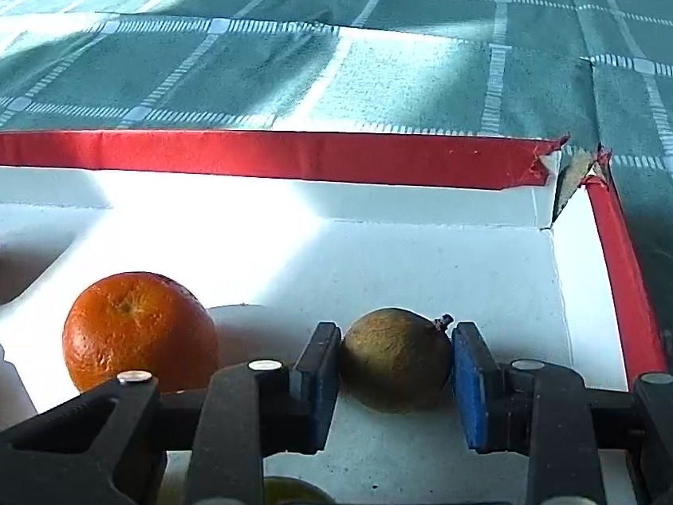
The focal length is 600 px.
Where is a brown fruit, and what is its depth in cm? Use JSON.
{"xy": [398, 358], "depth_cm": 12.9}
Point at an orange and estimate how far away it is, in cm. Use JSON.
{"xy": [139, 330], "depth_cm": 13.9}
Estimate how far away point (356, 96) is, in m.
0.298
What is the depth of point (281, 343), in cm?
17.5
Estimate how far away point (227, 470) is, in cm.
6.5
